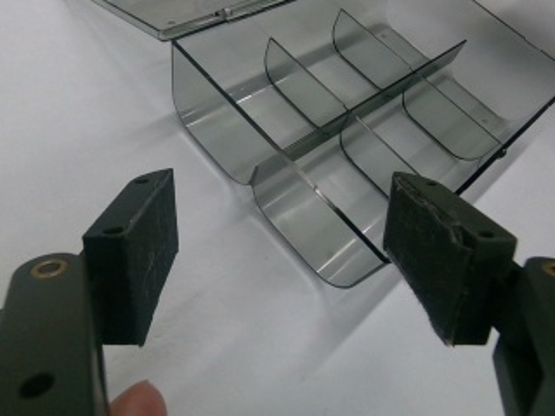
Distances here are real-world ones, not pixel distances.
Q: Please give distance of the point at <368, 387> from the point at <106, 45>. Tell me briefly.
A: I'd say 213 millimetres.
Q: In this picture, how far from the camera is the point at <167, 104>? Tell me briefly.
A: 193 millimetres or so.
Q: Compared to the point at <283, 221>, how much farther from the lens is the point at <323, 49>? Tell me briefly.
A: Roughly 75 millimetres.
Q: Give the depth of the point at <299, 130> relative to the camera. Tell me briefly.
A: Around 204 millimetres.
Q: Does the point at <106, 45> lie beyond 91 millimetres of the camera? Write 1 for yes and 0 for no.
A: 1
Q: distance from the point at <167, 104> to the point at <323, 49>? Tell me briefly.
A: Roughly 110 millimetres in a straight line.
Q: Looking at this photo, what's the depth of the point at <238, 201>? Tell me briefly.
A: The point at <238, 201> sits about 175 millimetres away.
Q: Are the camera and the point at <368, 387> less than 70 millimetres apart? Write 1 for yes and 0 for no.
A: 0
